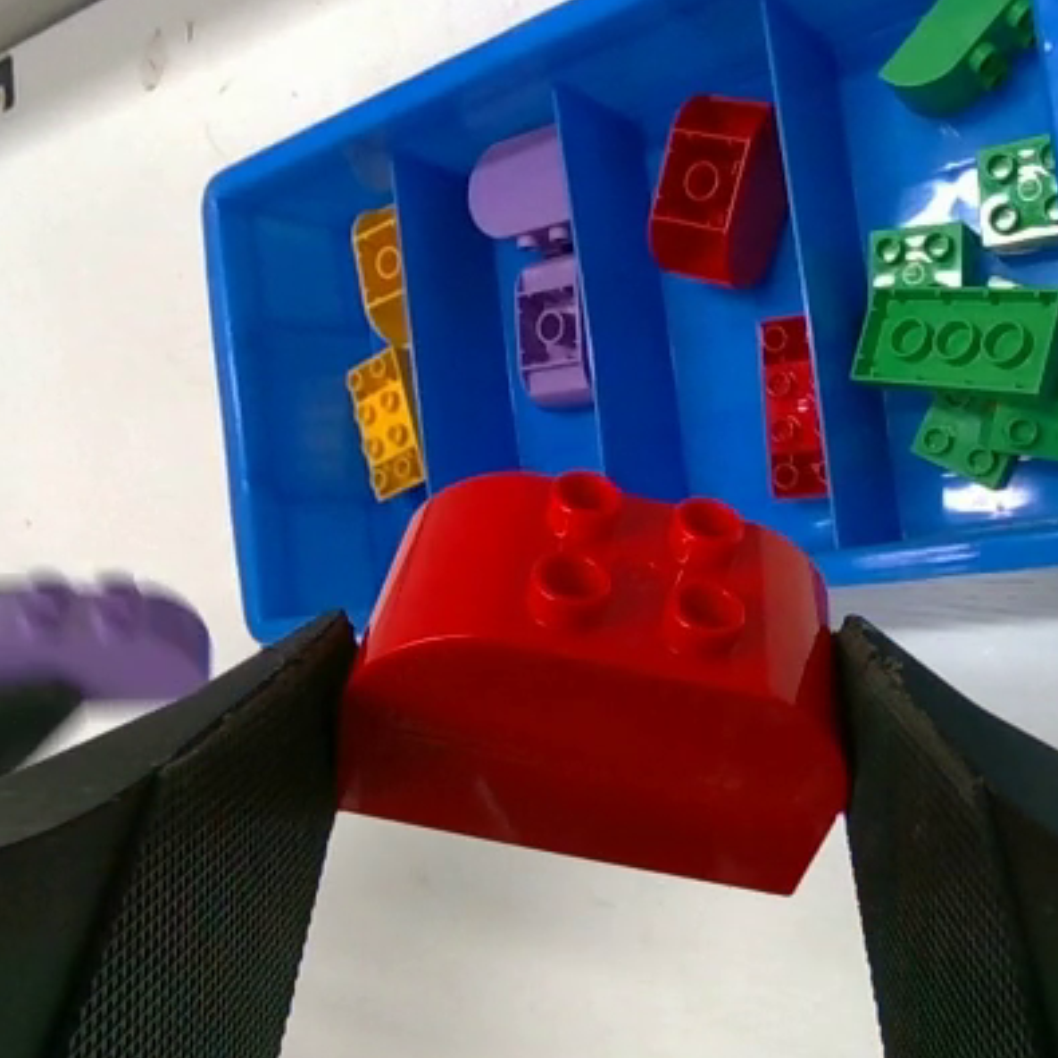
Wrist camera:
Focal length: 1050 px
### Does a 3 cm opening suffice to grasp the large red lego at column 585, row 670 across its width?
no

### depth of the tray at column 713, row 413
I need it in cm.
That's 40.4 cm.

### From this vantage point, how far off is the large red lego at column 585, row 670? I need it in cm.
It's roughly 11.9 cm from the lens.

